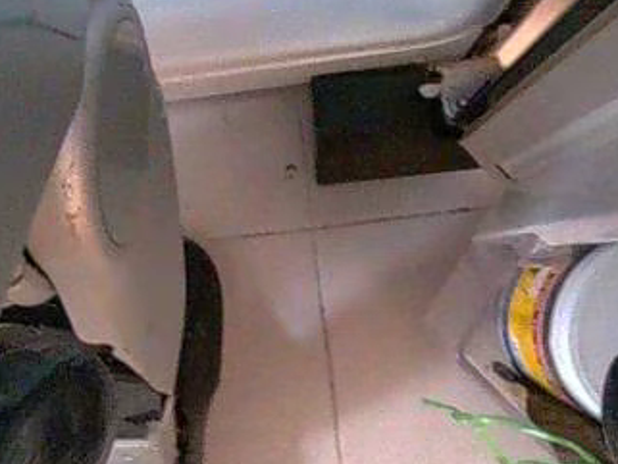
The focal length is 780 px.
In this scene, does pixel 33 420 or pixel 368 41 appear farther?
pixel 368 41

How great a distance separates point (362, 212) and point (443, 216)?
0.059 metres

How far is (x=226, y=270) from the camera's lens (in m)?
0.597

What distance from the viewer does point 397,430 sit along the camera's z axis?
1.853ft

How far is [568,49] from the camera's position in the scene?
31.0 cm

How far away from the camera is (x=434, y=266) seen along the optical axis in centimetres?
56.9

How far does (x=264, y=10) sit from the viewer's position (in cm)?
43.2

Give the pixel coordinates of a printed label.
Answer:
(536, 318)

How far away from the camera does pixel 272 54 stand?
0.533m

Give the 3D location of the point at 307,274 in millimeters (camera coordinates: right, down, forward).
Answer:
(-1, 32, 581)

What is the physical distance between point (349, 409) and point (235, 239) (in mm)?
152

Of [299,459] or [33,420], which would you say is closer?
[33,420]

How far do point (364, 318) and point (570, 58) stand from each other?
0.998 feet

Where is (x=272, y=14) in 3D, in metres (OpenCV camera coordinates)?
(-0.020, -0.118, 0.442)

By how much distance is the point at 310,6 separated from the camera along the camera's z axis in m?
0.434

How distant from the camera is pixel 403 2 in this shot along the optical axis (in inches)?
16.93

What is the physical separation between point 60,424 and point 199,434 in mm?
502
